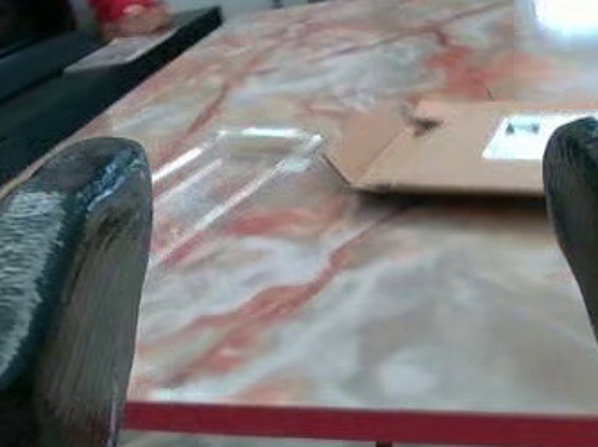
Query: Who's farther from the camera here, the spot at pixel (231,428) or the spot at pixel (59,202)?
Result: spot at pixel (231,428)
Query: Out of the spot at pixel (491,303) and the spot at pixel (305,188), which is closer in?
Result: spot at pixel (491,303)
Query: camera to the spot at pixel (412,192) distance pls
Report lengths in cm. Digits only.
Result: 40.8
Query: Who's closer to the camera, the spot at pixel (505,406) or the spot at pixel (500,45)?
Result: spot at pixel (505,406)
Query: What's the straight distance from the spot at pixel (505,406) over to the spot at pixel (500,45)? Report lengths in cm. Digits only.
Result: 48.5
